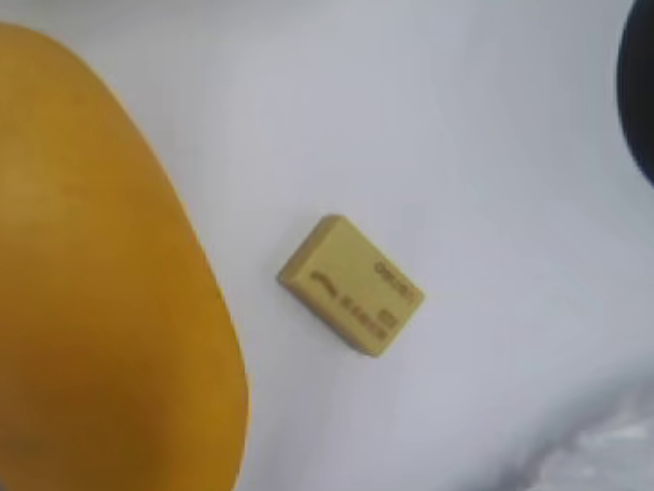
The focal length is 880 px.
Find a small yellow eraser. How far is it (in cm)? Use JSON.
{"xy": [338, 275], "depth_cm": 21.7}
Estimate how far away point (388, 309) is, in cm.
22.2
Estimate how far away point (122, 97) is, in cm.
20.6
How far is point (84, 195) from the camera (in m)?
0.157
